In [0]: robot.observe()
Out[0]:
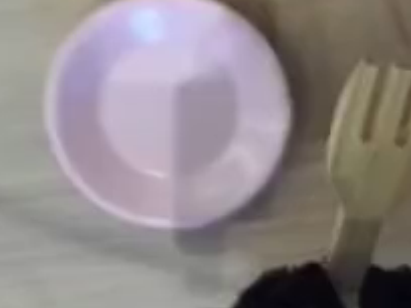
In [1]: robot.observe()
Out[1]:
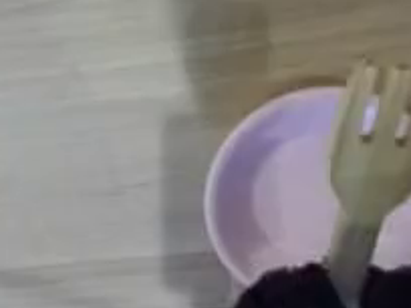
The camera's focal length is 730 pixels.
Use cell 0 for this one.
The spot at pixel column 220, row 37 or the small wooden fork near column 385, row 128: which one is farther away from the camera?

the spot at pixel column 220, row 37

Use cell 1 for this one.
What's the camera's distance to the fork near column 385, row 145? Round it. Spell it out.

eight inches

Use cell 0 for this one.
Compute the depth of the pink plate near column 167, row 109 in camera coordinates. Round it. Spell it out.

ten inches

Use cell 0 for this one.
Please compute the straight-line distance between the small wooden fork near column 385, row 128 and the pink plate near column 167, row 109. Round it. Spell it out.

three inches

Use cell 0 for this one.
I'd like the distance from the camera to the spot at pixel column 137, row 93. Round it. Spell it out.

ten inches

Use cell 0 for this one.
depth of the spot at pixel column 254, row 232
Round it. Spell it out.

eleven inches

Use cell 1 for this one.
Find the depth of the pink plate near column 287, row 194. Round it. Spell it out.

ten inches

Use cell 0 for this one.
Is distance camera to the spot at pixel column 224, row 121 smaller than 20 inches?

yes

